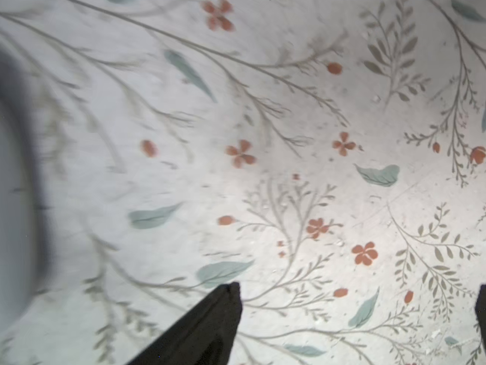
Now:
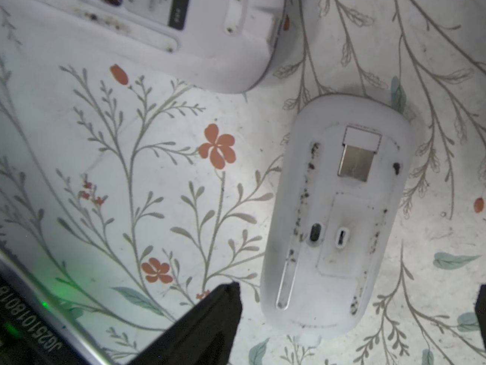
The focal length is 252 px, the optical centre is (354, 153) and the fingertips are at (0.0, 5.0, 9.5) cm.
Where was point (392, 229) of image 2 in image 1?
[54, 203]
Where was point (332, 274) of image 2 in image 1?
out of view
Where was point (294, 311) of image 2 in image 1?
out of view
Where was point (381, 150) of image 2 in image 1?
out of view
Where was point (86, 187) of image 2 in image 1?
out of view
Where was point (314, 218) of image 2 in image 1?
out of view
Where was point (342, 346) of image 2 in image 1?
[74, 349]
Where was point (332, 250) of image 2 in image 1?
out of view
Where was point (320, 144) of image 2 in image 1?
out of view
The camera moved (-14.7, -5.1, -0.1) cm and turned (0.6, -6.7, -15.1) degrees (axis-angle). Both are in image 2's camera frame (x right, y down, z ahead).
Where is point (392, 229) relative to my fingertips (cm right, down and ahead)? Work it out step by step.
Same point in image 1: (54, 203)
Lens distortion: small
With the camera's turn undone = (54, 203) rotated by (-0.6, 6.7, 15.1) degrees = (114, 133)
Shift in x = 114 - 392 = -278 px
Pixels from centre = 114 - 354 = -240 px
Depth = (focal length * move right - pixels from centre * move ahead) / shift = (252 * (-14.7) - (-240) * (-0.1)) / (-278) = (-3704.4 - 24) / (-278) = -3728.4 / (-278) = 13.4 cm
Right of the camera: about 2.0 cm
Down from the camera: about 3.8 cm
Offset = (right, down, depth) - fingertips = (2.0, 3.8, 13.4) - (0.0, 5.0, 9.5) = (2.0, -1.2, 3.9) cm
Between the fingers? no
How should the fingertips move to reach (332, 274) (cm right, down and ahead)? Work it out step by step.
Same point in image 1: out of view, so can't triangulate
Estimated depth: about 11.4 cm
Right of the camera: about -1.0 cm
Down from the camera: about 5.1 cm
Offset = (right, down, depth) - fingertips = (-1.0, 5.1, 11.4) - (0.0, 5.0, 9.5) = (-1.0, 0.1, 1.9) cm
Between the fingers? no
